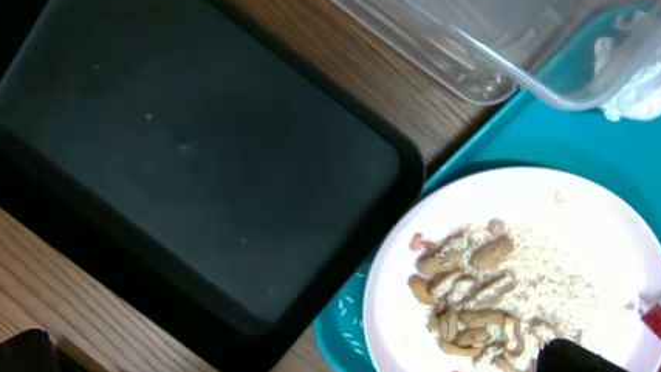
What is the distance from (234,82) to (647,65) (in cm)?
23.4

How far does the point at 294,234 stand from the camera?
1.100ft

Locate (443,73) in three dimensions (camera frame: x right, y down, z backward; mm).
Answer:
(69, -70, -316)

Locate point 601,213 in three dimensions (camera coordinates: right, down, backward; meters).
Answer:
(0.165, 0.016, -0.316)

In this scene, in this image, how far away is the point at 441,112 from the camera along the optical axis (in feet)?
1.054

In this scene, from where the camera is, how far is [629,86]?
11.18 inches

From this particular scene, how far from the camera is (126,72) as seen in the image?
1.047ft

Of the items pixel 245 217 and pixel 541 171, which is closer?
pixel 541 171

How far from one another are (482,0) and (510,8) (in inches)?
0.68

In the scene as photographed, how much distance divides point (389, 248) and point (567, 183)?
0.369 ft

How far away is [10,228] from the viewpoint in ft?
1.124

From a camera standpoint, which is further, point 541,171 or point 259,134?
point 259,134

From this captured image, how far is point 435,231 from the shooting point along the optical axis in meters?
0.324

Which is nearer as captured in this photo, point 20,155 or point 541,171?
point 541,171

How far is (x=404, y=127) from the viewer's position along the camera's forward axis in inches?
12.75

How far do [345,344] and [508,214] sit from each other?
138 mm

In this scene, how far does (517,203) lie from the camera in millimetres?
321

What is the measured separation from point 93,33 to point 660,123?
1.176 ft

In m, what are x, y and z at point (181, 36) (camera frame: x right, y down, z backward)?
(-0.095, -0.095, -0.314)

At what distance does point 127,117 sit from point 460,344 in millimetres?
263

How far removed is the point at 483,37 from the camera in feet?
1.020
